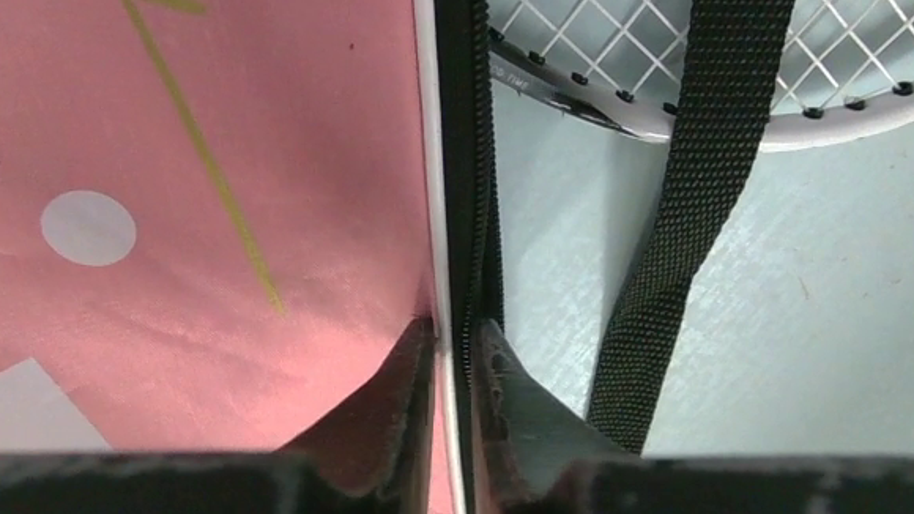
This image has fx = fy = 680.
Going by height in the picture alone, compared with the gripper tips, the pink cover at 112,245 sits higher.
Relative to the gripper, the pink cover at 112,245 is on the left.
